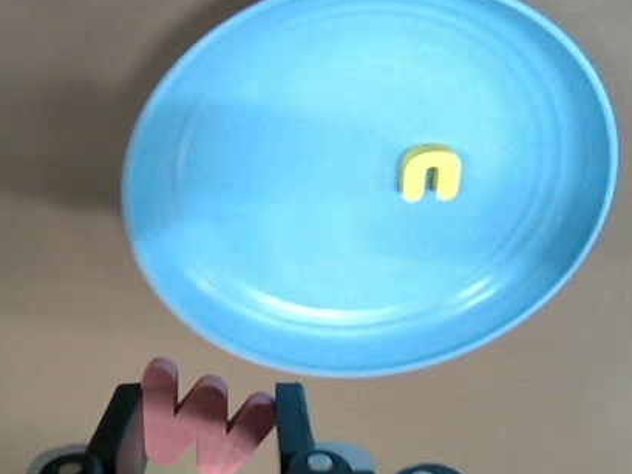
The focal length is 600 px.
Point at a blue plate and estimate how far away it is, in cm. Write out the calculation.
Pixel: (371, 175)
Edge pixels: (135, 251), (604, 95)
Apparent size = √((604 − 135)² + (251 − 95)²) = 494 px
Physical size ≈ 19.2 cm
Distance = focal length × physical size ÷ apparent size = 600 × 19.2 ÷ 494 = 23.3 cm
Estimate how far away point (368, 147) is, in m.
0.250
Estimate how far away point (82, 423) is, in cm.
36.9
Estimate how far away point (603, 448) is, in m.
0.366
